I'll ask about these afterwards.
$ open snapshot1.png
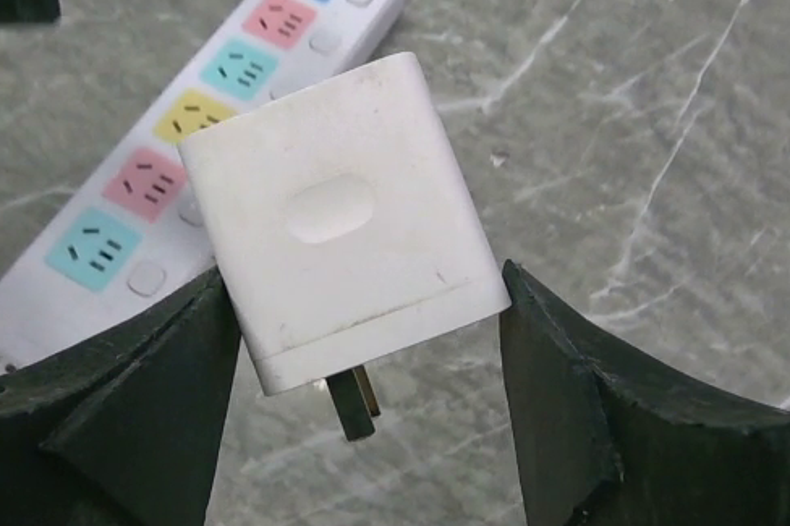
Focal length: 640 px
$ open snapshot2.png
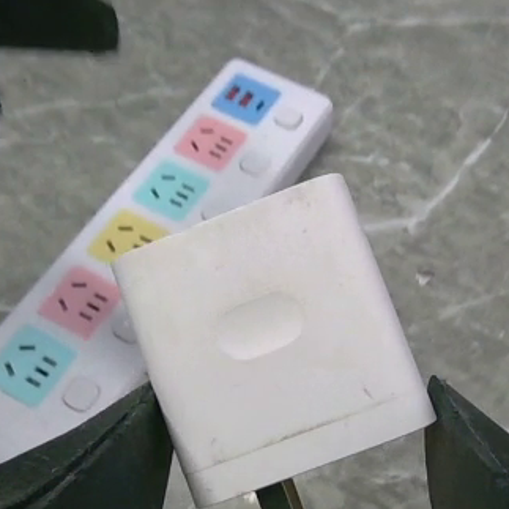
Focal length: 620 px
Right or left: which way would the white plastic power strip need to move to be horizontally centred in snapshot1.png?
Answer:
right
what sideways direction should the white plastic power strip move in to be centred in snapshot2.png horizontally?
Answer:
right
